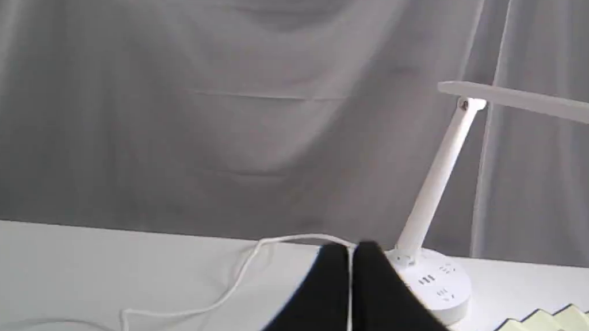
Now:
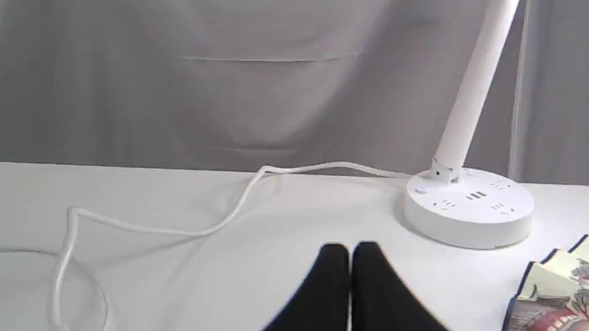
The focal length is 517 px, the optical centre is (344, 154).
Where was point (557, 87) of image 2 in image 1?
[523, 135]
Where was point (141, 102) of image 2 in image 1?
[146, 128]
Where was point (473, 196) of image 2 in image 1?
[424, 280]
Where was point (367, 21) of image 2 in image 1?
[356, 68]
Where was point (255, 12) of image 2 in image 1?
[254, 54]
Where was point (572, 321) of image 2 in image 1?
out of view
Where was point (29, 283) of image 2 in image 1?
out of view
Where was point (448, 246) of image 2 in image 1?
hidden
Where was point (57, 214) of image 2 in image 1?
[93, 283]
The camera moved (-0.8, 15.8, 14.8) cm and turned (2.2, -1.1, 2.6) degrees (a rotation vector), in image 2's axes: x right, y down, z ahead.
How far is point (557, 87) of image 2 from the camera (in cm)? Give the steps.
Same point in image 1: (523, 135)
Lens distortion: small
Without the rotation = (523, 135) rotated by (-2.2, 1.1, -2.6) degrees = (533, 146)
Shift in y = 146 - 87 = 59 px
Pixels from centre = 146 - 154 = -8 px
Depth = (focal length * move down - pixels from centre * move ahead) / shift = (517 * 15.8 - (-8) * 14.8) / 59 = (8168.6 - (-118.4)) / 59 = 8287 / 59 = 140.5 cm
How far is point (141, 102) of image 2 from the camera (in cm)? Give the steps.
Same point in image 1: (146, 128)
Lens distortion: small
Without the rotation = (146, 128) rotated by (-2.2, 1.1, -2.6) degrees = (157, 157)
Shift in y = 157 - 102 = 55 px
Pixels from centre = 157 - 154 = 3 px
Depth = (focal length * move down - pixels from centre * move ahead) / shift = (517 * 15.8 - 3 * 14.8) / 55 = (8168.6 - 44.4) / 55 = 8124.2 / 55 = 147.7 cm
